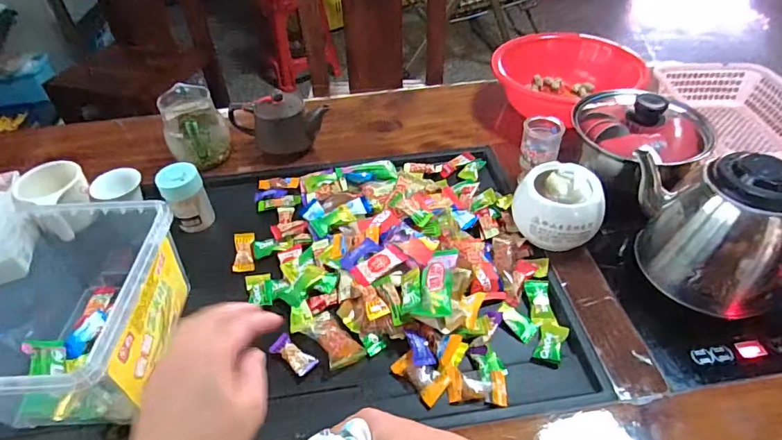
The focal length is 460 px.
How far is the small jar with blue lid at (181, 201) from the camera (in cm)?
58.2
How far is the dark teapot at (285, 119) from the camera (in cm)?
67.5
